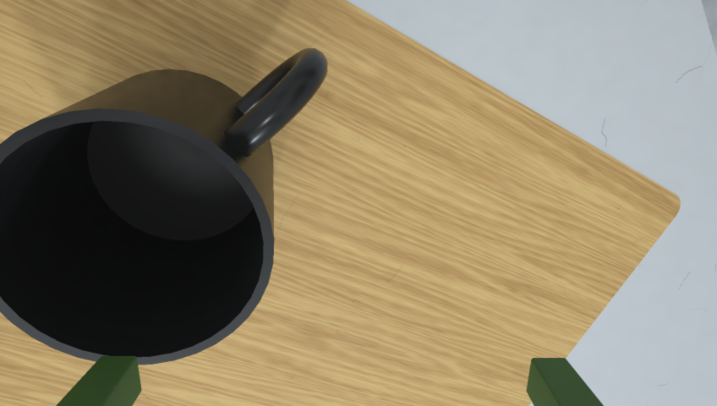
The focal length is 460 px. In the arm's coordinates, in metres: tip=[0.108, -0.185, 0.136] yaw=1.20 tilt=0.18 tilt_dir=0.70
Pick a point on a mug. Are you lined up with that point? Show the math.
Mug: at (146, 212)
Spot straight below the gripper: (304, 196)
Gap right in the picture ~ -0.070 m
Gap up in the picture ~ -0.002 m
Picture right, in the arm's axes = (cos(yaw), sin(yaw)) = (cos(1.20), sin(1.20)) = (0.362, 0.932)
Picture up, in the arm's axes = (-sin(yaw), cos(yaw)) = (-0.932, 0.362)
Move = gap right * picture right + gap up * picture up = -0.070 * (0.362, 0.932) + (-0.002) * (-0.932, 0.362) = (-0.023, -0.066) m
New position = tip + move = (0.108, -0.185) + (-0.023, -0.066) = (0.085, -0.251) m
Length of the move = sqrt((-0.023)**2 + (-0.066)**2) = 0.070 m
Lined up (within 0.02 m)? 0.070 >= 0.02, so no
